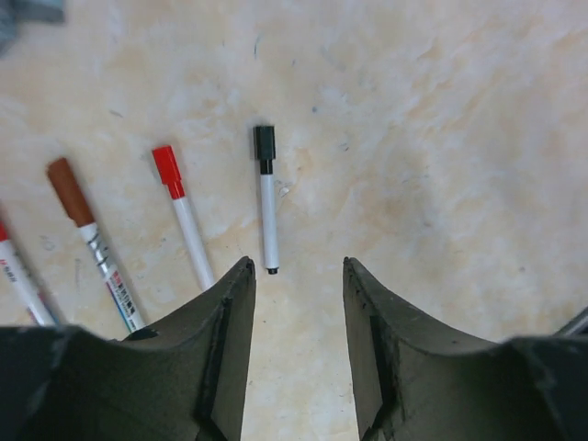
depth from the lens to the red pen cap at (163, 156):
8.8 in
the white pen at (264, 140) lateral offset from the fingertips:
Left 1.0 in
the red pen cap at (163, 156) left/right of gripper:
Left
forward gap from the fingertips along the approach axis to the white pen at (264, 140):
4.6 in
